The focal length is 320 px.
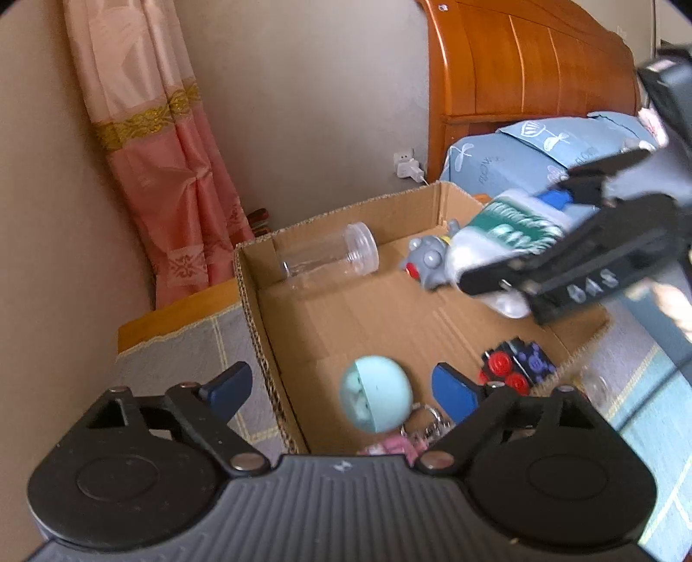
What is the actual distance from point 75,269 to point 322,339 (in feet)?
1.167

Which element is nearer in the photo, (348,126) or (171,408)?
(171,408)

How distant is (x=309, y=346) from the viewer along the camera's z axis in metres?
0.272

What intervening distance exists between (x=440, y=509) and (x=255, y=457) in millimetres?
40

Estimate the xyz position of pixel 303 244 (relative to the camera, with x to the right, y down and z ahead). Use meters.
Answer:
(-0.039, -0.045, 0.312)

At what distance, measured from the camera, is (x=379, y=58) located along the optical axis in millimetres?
795

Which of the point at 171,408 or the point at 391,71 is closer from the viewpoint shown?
the point at 171,408

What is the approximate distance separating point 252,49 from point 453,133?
0.636 meters

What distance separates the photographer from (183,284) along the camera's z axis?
597 mm

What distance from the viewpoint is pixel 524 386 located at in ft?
0.624

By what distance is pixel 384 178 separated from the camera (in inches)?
43.59

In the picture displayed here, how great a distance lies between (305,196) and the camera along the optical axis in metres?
1.029

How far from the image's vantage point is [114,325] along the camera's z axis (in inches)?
15.68

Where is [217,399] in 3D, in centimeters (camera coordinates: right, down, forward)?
(-4.5, 3.9, 10.4)

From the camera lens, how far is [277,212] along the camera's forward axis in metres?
1.020

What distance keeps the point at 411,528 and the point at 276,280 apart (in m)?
0.302

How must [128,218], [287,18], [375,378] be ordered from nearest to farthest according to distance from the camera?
[375,378] < [128,218] < [287,18]

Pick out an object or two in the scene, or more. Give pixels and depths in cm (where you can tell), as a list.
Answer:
- grey patterned cloth [190,359]: 28.4 cm
- wooden headboard [532,61]: 77.7 cm
- clear plastic jar [329,255]
- box [255,303]
- pink curtain [164,173]: 51.1 cm
- pale blue ball [376,398]: 20.8 cm
